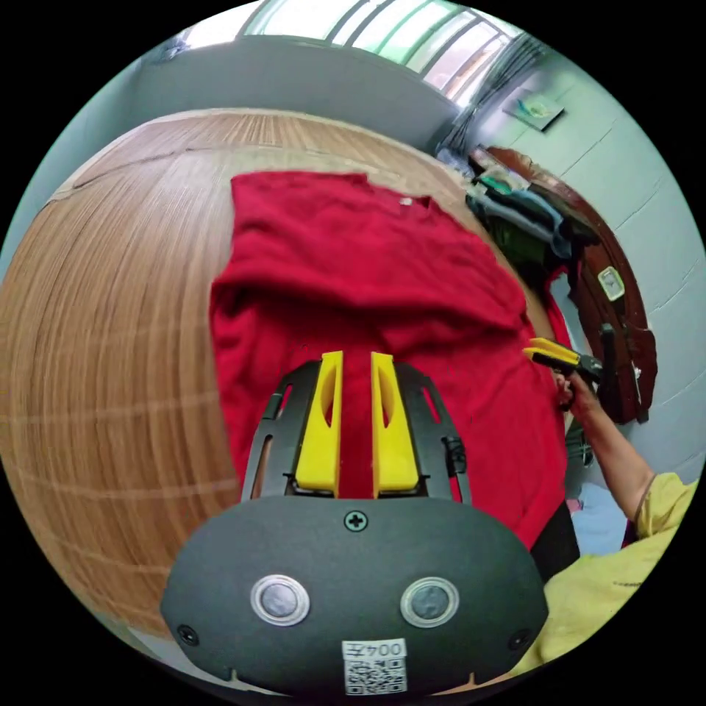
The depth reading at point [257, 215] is seven inches.
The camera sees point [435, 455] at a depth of three inches.
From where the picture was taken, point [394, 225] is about twelve inches away.
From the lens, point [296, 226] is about eight inches away.
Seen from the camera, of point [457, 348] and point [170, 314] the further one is point [457, 348].
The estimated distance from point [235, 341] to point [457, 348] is eleven inches.
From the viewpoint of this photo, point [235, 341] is six inches away.
